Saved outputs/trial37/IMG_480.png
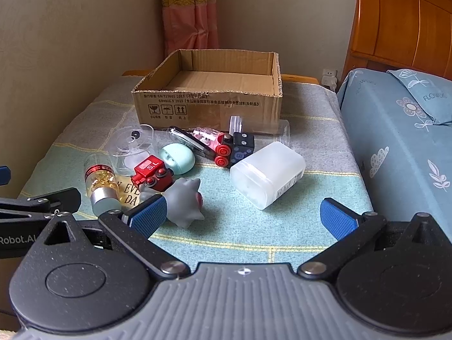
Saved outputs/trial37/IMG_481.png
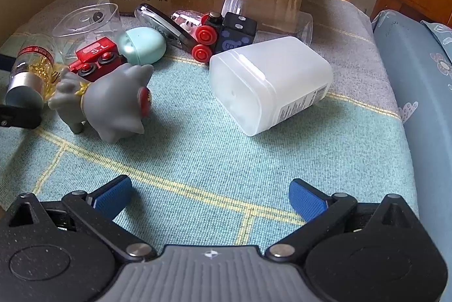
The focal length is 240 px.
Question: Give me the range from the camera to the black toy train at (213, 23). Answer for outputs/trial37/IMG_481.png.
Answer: Looks like 19.6 centimetres.

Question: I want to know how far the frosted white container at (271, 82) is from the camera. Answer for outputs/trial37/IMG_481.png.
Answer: Looks like 15.5 centimetres.

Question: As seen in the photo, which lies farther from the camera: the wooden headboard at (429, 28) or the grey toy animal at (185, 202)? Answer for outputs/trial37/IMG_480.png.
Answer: Farther: the wooden headboard

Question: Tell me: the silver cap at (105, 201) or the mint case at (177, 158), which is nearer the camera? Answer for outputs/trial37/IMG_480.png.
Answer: It looks like the silver cap is nearer.

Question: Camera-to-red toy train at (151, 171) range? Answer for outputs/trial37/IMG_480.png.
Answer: Approximately 29.9 centimetres.

